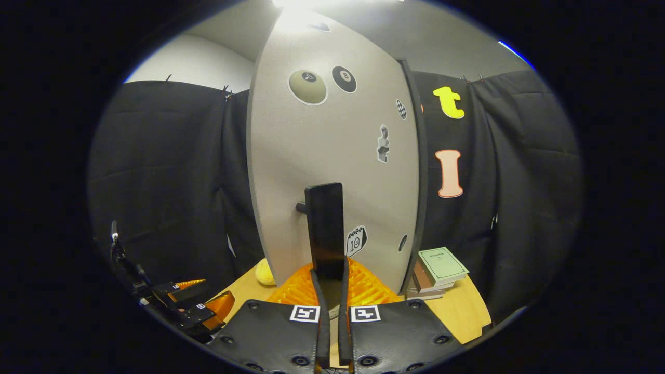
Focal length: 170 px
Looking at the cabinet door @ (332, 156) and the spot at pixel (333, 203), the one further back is the cabinet door @ (332, 156).
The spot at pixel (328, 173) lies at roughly 12.1 cm from the camera.
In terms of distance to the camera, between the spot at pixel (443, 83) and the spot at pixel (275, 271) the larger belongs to the spot at pixel (443, 83).
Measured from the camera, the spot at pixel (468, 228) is 64.7 cm away.
